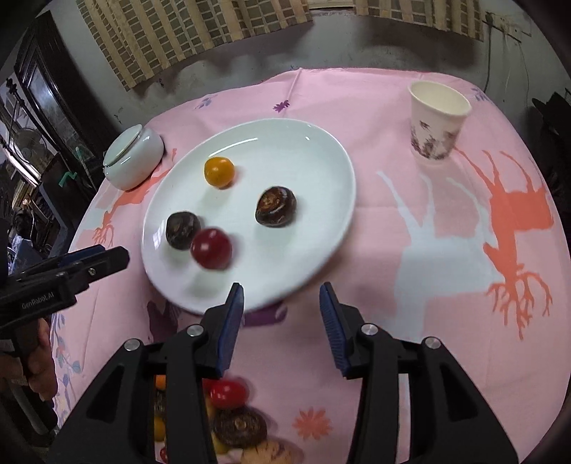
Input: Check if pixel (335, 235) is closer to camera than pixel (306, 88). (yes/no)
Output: Yes
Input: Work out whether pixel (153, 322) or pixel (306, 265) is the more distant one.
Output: Pixel (153, 322)
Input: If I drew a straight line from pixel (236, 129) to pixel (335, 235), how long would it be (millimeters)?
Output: 223 millimetres
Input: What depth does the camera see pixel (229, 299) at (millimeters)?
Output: 102 millimetres
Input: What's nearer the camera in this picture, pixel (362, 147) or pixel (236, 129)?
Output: Pixel (362, 147)
